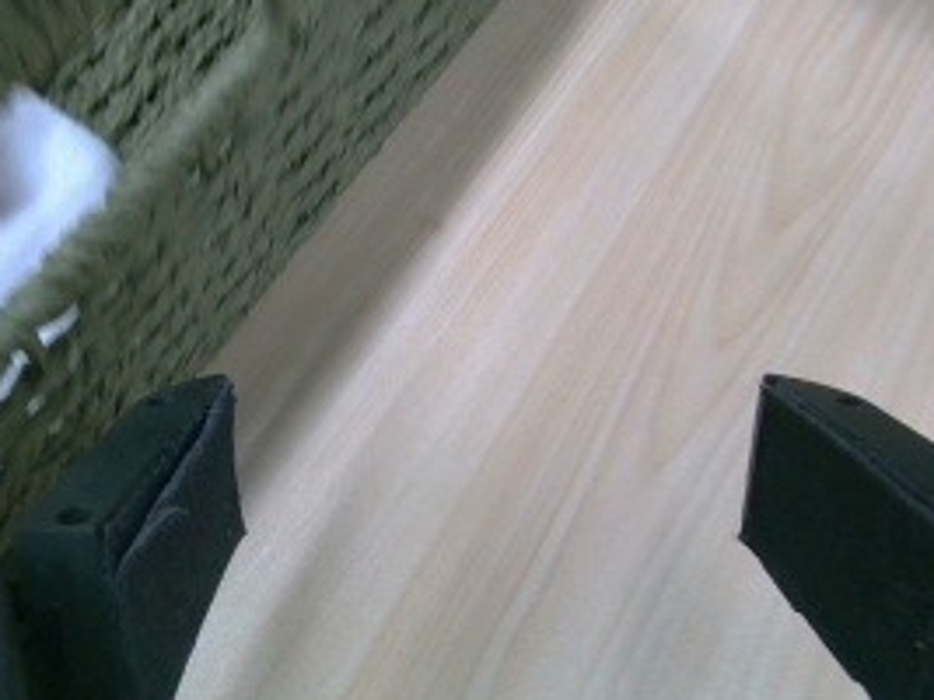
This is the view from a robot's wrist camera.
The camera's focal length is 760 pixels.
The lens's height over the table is 17 cm.
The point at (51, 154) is 2 cm above the table.
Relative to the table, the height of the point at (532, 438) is 0 cm.
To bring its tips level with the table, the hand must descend 6 cm.
